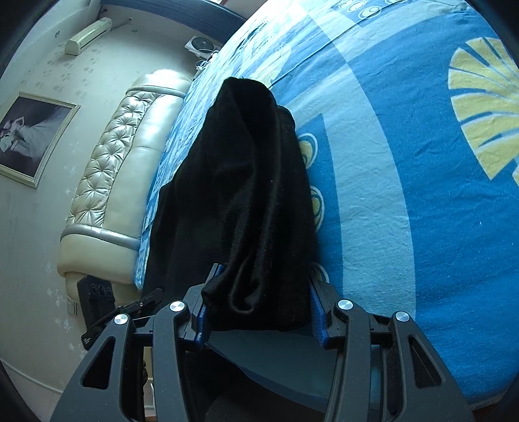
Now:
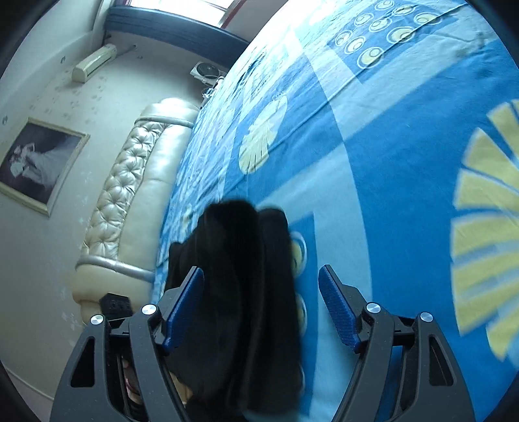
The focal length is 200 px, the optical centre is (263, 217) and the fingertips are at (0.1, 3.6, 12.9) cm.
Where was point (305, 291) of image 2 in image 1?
[319, 178]
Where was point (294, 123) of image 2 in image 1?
[298, 60]
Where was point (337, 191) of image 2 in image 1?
[344, 93]
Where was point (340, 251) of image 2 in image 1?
[353, 133]
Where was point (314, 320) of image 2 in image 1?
[333, 206]
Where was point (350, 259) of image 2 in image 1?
[365, 137]
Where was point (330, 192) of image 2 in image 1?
[337, 96]
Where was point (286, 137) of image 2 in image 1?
[290, 71]
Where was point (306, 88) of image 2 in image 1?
[310, 37]
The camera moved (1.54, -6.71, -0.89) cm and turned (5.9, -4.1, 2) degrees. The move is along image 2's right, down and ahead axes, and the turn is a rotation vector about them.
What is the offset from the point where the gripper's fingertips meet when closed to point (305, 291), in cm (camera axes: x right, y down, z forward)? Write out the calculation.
In image 1: (319, 178)
Lens distortion: small
Corrected for the turn = (319, 178) rotated by (-5.9, 4.1, -2) degrees = (333, 196)
Parallax in y = 196 - 291 = -95 px
Pixels from centre = 196 - 217 = -21 px
Depth = (focal length * move down - pixels from centre * move ahead) / parallax = (200 * (-6.71) - (-21) * (-0.89)) / (-95) = (-1342 - 18.69) / (-95) = -1360.69 / (-95) = 14.3 cm
Right of the camera ≈ 3.2 cm
Down from the camera ≈ 5.6 cm
From the fingertips = (right, down, depth) - fingertips = (3.2, 5.6, 14.3) - (0.1, 3.6, 12.9) = (3.1, 2.0, 1.4) cm
Is that point where the fingertips would close? no
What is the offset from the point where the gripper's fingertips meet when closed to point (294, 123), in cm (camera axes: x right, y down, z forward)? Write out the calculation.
In image 1: (298, 60)
Lens distortion: too large to triangulate
Depth ≈ 21.8 cm
Right of the camera ≈ 3.7 cm
Down from the camera ≈ -11.2 cm
From the fingertips = (right, down, depth) - fingertips = (3.7, -11.2, 21.8) - (0.1, 3.6, 12.9) = (3.6, -14.8, 8.9) cm
Is that point where the fingertips would close? no
